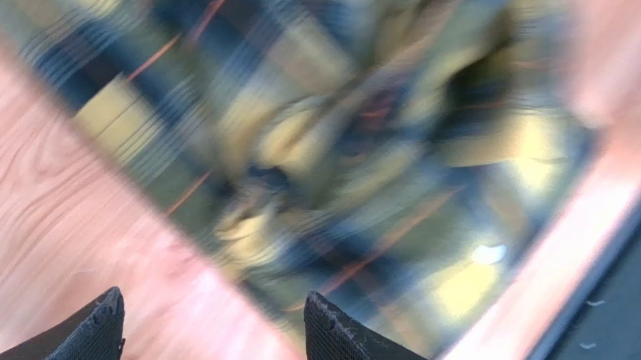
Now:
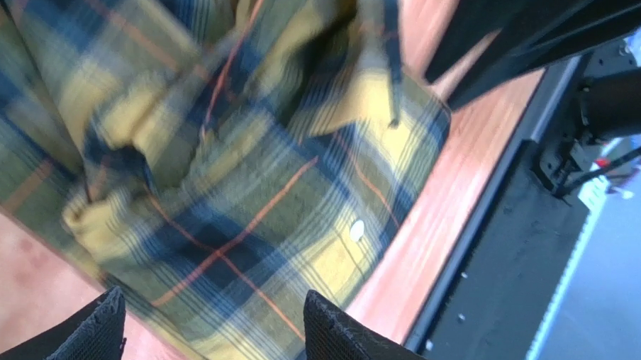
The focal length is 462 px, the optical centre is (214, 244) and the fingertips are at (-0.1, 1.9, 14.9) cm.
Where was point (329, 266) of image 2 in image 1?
[456, 288]
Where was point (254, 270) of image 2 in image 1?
[383, 287]
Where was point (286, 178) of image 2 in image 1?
[423, 205]
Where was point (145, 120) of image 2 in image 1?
[292, 144]
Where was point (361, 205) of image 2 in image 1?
[494, 232]
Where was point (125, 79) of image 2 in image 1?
[278, 106]
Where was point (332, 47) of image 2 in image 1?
[482, 78]
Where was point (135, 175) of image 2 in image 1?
[279, 194]
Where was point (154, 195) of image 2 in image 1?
[294, 213]
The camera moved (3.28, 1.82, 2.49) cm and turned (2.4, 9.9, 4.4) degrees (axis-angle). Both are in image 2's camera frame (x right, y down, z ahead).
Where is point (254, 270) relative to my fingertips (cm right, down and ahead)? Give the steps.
Match in image 1: (383, 287)
Lens distortion: small
Without the rotation = (383, 287) rotated by (-2.4, -9.9, -4.4) degrees = (301, 295)
Disparity in x = 301 − 254 = 47 px
Pixels from centre = 301 − 214 = 87 px
Depth = (focal length × move right − pixels from centre × move ahead) ÷ disparity = (462 × 3.28 − 87 × 2.49) ÷ 47 = (1515.36 − 216.63) ÷ 47 = 1298.73 ÷ 47 = 27.6 cm
Right of the camera = (x − centre x) × depth ÷ focal length = (254 − 214) × 27.6 ÷ 462 = 2.4 cm
Down from the camera = (y − centre y) × depth ÷ focal length = (270 − 244) × 27.6 ÷ 462 = 1.6 cm
From the fingertips = (right, down, depth) − fingertips = (2.4, 1.6, 27.6) − (-0.1, 1.9, 14.9) = (2.5, -0.3, 12.7) cm
Between the fingers? no
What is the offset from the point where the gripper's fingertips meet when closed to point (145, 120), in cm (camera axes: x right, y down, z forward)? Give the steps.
Match in image 1: (292, 144)
Lens distortion: small
Without the rotation = (292, 144) rotated by (-2.4, -9.9, -4.4) degrees = (204, 163)
Disparity in x = 204 − 145 = 59 px
Pixels from centre = 204 − 214 = -10 px
Depth = (focal length × move right − pixels from centre × move ahead) ÷ disparity = (462 × 3.28 − (-10) × 2.49) ÷ 59 = (1515.36 − (-24.9)) ÷ 59 = 1540.26 ÷ 59 = 26.1 cm
Right of the camera = (x − centre x) × depth ÷ focal length = (145 − 214) × 26.1 ÷ 462 = -3.9 cm
Down from the camera = (y − centre y) × depth ÷ focal length = (120 − 244) × 26.1 ÷ 462 = -7.0 cm
From the fingertips = (right, down, depth) − fingertips = (-3.9, -7.0, 26.1) − (-0.1, 1.9, 14.9) = (-3.8, -8.9, 11.2) cm
Between the fingers? no
